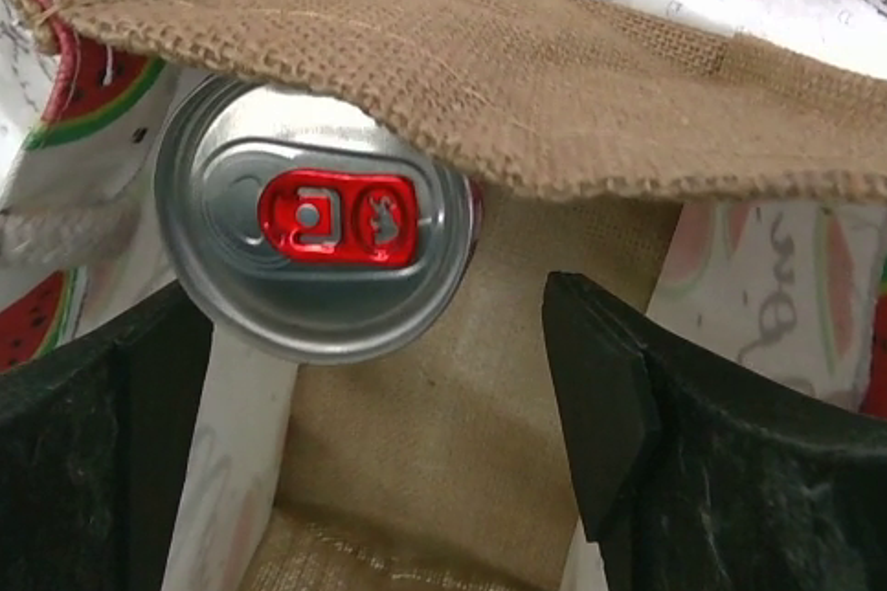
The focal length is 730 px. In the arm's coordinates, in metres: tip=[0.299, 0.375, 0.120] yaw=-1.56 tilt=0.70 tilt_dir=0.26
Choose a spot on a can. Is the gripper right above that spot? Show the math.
Can: at (320, 237)
Where the gripper would land: (378, 284)
Error right in the picture ≈ 0.000 m
Error up in the picture ≈ 0.020 m
Picture right, in the arm's axes = (cos(yaw), sin(yaw)) = (cos(-1.56), sin(-1.56)) = (0.011, -1.000)
Picture up, in the arm's axes = (-sin(yaw), cos(yaw)) = (1.000, 0.011)
Move = error right × picture right + error up × picture up = 0.000 × (0.011, -1.000) + 0.020 × (1.000, 0.011) = (0.020, 0.000) m
Goal = tip + move = (0.299, 0.375) + (0.020, 0.000) = (0.319, 0.375) m
Distance to move = √(0.020² + 0.000²) = 0.02000 m
Lined up (within 0.02 m)? 0.02000 ≥ 0.02, so no
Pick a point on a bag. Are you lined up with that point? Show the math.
Bag: at (410, 505)
Where the gripper would land: (378, 284)
Error right in the picture ≈ -0.013 m (as if seen from straight overhead; perspective puts the point's pixel right of the landing spot)
Error up in the picture ≈ -0.122 m
Picture right, in the arm's axes = (cos(yaw), sin(yaw)) = (cos(-1.56), sin(-1.56)) = (0.011, -1.000)
Picture up, in the arm's axes = (-sin(yaw), cos(yaw)) = (1.000, 0.011)
Move = error right × picture right + error up × picture up = -0.013 × (0.011, -1.000) + (-0.122) × (1.000, 0.011) = (-0.122, 0.012) m
Goal = tip + move = (0.299, 0.375) + (-0.122, 0.012) = (0.177, 0.387) m
Distance to move = √((-0.122)² + 0.012²) = 0.123 m
Lined up (within 0.02 m)? 0.123 ≥ 0.02, so no
